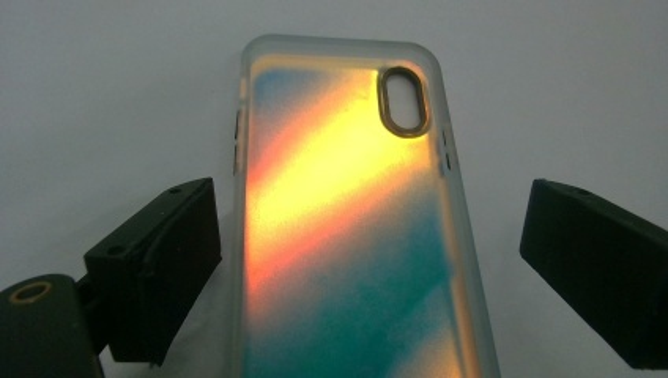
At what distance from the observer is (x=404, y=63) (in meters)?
0.144

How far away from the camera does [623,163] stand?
143 millimetres

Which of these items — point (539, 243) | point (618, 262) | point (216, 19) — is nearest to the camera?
point (618, 262)

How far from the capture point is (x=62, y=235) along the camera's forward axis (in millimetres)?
100

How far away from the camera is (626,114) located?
154 mm

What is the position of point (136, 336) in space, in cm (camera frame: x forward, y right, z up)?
(6.2, -3.6, -2.7)

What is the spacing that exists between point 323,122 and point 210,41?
56 millimetres

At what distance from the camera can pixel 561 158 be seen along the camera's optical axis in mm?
139

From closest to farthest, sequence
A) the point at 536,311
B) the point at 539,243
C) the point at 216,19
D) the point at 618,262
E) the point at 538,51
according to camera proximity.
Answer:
1. the point at 618,262
2. the point at 539,243
3. the point at 536,311
4. the point at 216,19
5. the point at 538,51

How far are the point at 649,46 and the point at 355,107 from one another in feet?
0.537

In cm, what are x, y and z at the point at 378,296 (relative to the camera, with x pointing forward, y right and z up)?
(10.7, 1.4, -3.4)

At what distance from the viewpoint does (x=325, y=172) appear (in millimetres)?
120

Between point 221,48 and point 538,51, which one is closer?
point 221,48

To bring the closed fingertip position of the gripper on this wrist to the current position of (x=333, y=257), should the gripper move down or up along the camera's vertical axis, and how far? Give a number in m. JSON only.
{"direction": "down", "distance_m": 0.020}

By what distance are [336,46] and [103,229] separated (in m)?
0.108

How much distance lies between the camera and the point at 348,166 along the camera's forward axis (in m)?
0.122

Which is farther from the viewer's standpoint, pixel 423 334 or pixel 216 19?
pixel 216 19

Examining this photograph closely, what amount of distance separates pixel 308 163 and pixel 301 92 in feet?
0.099

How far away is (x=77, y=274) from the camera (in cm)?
9.6

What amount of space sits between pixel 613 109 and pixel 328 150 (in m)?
0.134

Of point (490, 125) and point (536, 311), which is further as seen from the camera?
point (490, 125)

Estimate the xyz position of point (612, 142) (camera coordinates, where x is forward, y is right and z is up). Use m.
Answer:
(0.146, 0.120, 0.020)

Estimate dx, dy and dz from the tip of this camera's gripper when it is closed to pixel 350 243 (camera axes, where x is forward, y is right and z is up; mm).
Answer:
(0, -4, -16)

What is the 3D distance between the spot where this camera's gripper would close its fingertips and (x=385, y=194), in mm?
12

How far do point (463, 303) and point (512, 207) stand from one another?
0.042 meters

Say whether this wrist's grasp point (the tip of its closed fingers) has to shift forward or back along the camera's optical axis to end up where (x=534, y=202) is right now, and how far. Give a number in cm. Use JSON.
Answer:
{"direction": "back", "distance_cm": 2.2}

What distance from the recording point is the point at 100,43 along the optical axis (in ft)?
0.410
